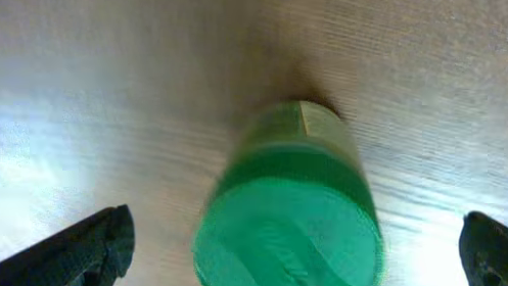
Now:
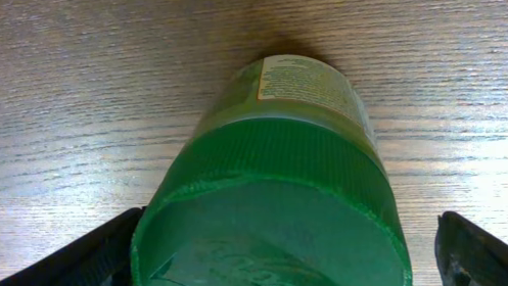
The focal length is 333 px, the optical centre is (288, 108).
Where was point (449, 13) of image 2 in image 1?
[432, 109]
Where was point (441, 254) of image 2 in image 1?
on the gripper
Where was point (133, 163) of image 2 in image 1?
[152, 153]
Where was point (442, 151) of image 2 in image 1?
[401, 208]
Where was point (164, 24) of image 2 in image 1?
[224, 54]
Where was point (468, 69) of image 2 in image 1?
[435, 153]
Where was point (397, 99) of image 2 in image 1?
[379, 160]
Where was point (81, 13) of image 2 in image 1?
[161, 26]
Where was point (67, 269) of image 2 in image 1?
on the gripper
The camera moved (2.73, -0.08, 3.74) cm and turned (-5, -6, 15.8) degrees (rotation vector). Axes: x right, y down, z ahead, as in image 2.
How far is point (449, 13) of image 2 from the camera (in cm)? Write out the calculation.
In image 1: (432, 109)
Lens distortion: small
Corrected for the turn = (432, 109) rotated by (5, 6, -15.8) degrees = (467, 33)
Disparity in y = 33 - 13 = 20 px
Pixels from centre = 33 - 108 = -75 px
Depth = (focal length * move down - pixels from centre * move ahead) / disparity = (333 * (-0.08) - (-75) * 3.74) / 20 = (-26.64 - (-280.5)) / 20 = 253.86 / 20 = 12.7 cm
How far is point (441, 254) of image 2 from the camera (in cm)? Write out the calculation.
In image 1: it moves with the camera, so can't triangulate
Depth ~ 9.2 cm
